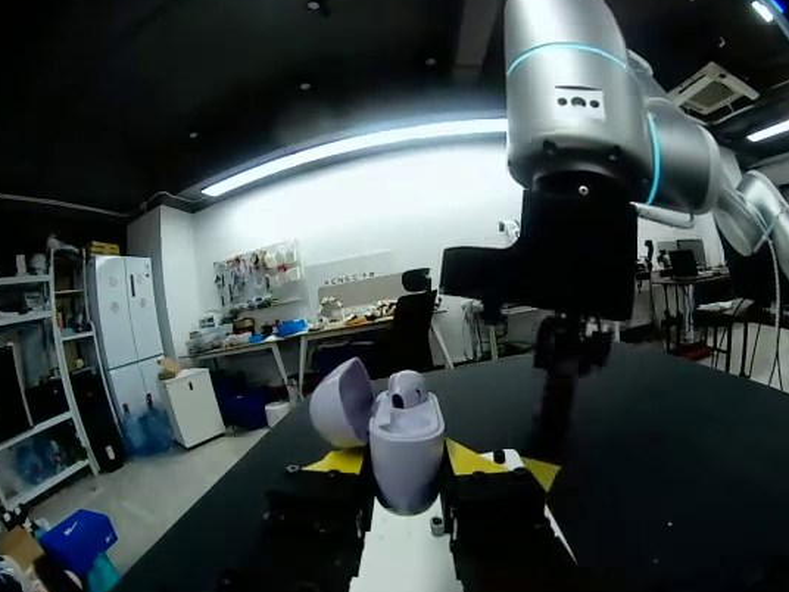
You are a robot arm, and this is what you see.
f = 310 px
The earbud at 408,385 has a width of 13 mm.
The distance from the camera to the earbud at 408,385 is 104 mm.
